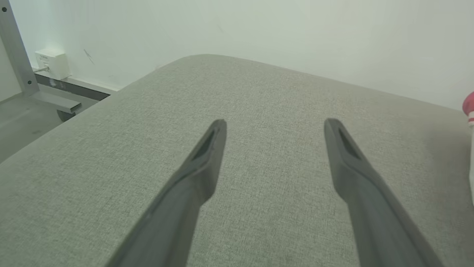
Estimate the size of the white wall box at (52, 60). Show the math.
Actual size ≈ 10.0 cm
Opposite edges: (51, 48), (54, 78)
Size in pixels = √((54 - 51)² + (78 - 48)²) = 30 px
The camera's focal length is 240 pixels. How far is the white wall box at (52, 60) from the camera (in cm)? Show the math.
Distance from the camera = focal length · actual size / size in pixels = 240 · 10.0 / 30 = 80.0 cm
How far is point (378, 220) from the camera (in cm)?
6.6
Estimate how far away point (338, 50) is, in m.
0.63
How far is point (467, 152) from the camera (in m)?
0.33
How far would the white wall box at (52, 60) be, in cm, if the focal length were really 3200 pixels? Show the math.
Distance from the camera = focal length · actual size / size in pixels = 3200 · 10.0 / 30 = 1066.7 cm
